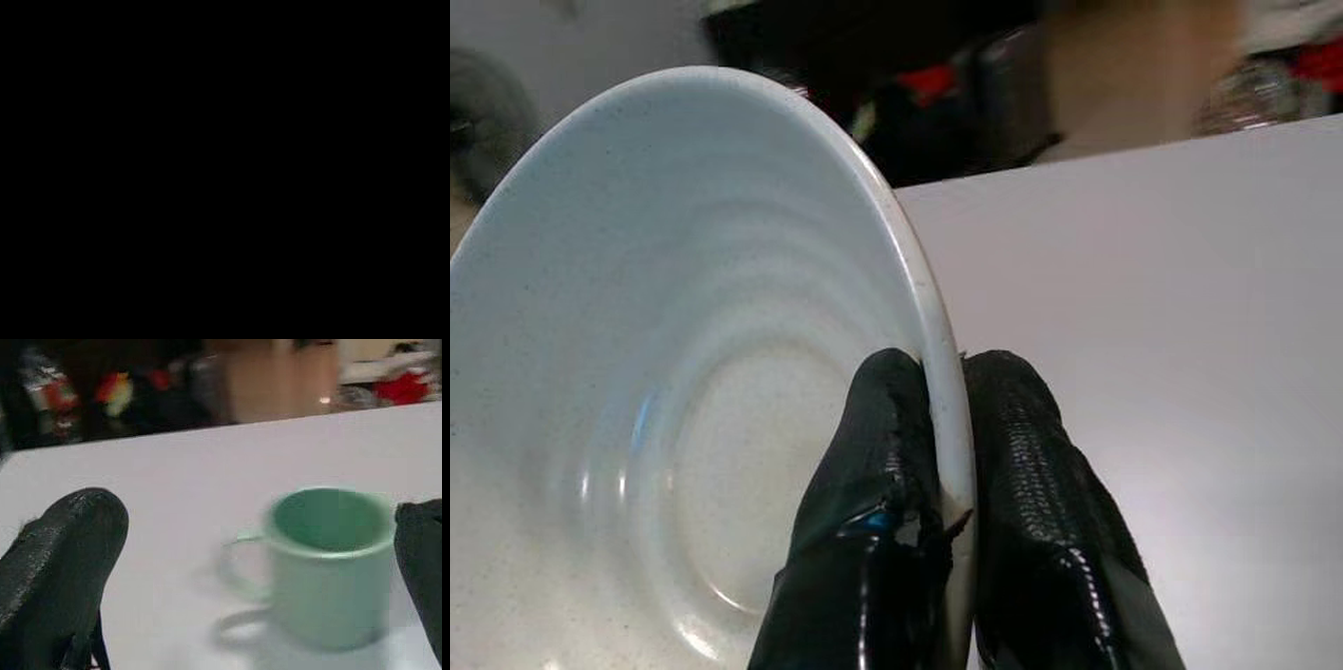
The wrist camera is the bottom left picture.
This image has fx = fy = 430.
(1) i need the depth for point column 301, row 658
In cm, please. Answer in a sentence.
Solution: The depth is 27.4 cm.
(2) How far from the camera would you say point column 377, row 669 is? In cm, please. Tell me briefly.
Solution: 26.1 cm, roughly.
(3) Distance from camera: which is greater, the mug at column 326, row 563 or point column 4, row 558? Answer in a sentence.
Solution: The mug at column 326, row 563 is deeper.
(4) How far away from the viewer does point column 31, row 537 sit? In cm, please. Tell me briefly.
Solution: 7.2 cm from the camera.
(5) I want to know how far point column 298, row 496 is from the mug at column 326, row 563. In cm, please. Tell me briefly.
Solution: About 6.1 cm, straight-line.
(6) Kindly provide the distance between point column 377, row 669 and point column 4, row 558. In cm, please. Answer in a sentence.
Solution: That's roughly 24.6 cm.
